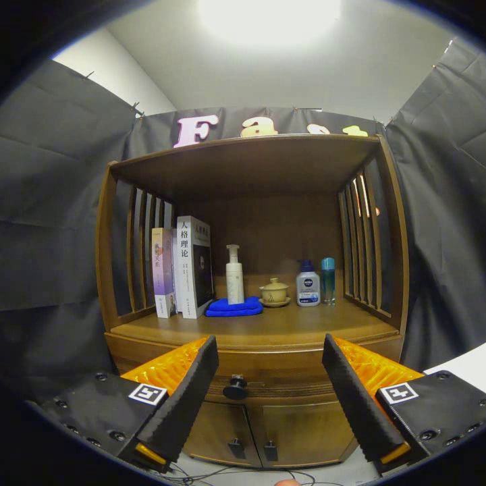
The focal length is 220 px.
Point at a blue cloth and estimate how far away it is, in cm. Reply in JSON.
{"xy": [219, 309], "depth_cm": 49.0}
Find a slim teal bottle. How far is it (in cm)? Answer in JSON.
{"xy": [327, 264], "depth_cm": 56.7}
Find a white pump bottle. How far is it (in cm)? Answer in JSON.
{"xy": [234, 267], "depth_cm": 56.1}
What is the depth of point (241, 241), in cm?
67.2
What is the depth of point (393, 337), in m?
0.304
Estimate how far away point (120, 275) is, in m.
0.836
